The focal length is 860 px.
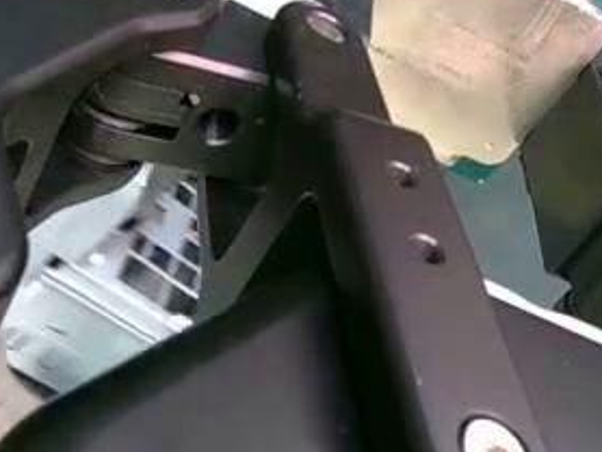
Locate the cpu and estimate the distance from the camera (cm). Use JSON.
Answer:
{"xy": [479, 11], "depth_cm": 13.7}

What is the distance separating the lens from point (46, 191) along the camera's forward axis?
0.330 ft

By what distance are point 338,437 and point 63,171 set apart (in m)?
0.050

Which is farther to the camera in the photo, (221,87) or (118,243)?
(118,243)

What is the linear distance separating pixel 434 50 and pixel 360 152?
0.063 m

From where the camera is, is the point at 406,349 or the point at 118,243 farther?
the point at 118,243

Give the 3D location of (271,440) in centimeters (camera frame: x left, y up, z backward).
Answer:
(0.2, -1.5, -6.6)

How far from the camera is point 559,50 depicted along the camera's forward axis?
0.460 ft

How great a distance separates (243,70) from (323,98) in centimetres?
1.3

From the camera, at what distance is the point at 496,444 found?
6.5cm

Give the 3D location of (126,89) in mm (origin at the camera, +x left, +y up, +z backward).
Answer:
(20, 16, -100)

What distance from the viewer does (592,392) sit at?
8.4 centimetres

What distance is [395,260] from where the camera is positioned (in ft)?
0.248

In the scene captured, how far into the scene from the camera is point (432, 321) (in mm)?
72

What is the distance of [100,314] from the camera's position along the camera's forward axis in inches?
13.76

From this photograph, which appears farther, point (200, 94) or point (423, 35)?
point (423, 35)

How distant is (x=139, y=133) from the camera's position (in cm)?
10.4
